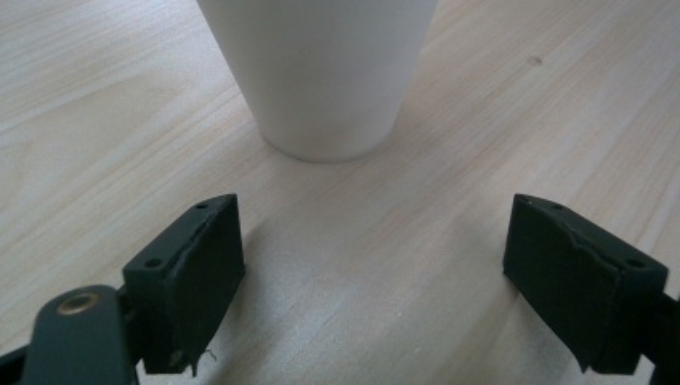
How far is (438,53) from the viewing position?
15.0cm

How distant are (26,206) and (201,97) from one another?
0.224ft

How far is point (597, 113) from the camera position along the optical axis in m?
0.134

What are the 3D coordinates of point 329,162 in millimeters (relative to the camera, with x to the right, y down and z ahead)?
(-4, -10, 122)

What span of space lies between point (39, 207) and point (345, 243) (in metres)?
0.101

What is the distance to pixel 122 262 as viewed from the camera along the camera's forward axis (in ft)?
0.344

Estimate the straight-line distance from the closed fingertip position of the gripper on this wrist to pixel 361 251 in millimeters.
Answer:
13

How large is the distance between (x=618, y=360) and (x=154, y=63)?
0.176 m

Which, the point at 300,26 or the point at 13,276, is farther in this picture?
the point at 13,276

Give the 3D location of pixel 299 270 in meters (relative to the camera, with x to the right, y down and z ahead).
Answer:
(-0.012, 0.023, 0.104)

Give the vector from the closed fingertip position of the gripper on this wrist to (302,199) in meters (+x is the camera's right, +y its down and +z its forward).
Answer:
(-0.022, -0.005, 0.002)

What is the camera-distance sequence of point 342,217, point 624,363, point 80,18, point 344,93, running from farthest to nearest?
point 80,18
point 342,217
point 344,93
point 624,363

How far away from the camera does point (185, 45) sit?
5.97 inches

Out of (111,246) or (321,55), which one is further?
(111,246)

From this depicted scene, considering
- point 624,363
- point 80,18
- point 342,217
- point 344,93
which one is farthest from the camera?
point 80,18

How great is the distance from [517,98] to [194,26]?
14.3 centimetres

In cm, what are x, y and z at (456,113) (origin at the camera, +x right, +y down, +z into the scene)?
(4.5, -3.1, 13.3)

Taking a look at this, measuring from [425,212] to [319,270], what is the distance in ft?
0.127

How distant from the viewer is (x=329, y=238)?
10.9 cm

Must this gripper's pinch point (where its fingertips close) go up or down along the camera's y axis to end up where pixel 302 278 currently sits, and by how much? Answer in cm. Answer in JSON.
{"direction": "down", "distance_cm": 1.8}

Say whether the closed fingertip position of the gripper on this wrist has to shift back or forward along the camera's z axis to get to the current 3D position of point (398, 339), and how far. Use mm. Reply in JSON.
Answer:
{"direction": "back", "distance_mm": 19}

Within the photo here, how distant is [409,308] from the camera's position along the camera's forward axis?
0.099 m

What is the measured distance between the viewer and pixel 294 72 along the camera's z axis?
84 mm

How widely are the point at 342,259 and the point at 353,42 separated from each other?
0.061 meters

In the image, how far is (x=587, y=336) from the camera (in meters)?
0.066

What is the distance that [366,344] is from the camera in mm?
94

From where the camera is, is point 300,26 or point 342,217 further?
point 342,217
